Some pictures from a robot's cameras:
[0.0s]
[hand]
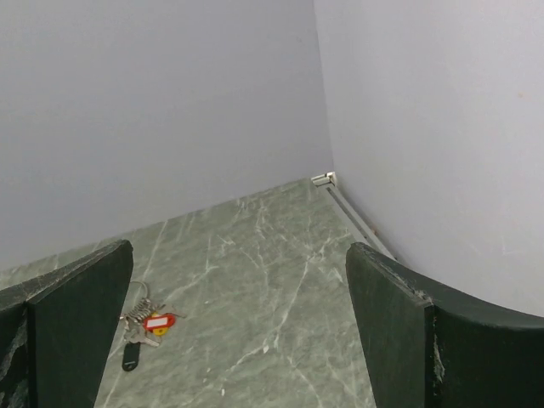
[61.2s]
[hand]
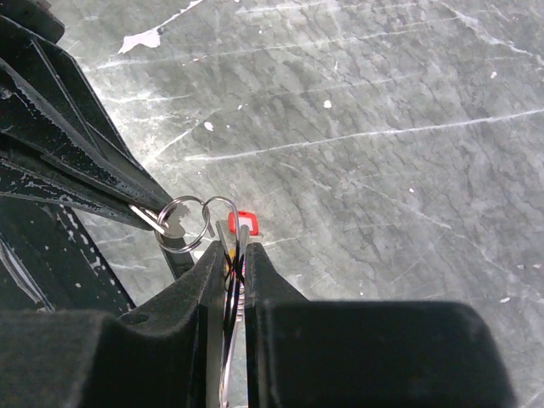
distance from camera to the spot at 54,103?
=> 0.125 m
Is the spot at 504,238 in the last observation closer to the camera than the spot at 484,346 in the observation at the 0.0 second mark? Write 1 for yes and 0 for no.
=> 0
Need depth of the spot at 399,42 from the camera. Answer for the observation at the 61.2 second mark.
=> 0.286 m
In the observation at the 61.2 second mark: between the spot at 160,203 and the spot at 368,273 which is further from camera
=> The spot at 368,273
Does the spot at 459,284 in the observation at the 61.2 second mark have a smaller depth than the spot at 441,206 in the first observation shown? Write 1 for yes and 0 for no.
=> 1
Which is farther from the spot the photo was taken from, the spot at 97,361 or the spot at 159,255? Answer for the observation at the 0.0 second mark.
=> The spot at 159,255
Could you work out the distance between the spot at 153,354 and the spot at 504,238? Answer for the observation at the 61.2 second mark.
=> 0.345 m
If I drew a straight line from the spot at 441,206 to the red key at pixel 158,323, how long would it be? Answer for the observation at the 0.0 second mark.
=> 0.426 m
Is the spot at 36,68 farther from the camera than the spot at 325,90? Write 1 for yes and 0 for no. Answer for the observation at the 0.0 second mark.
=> 0
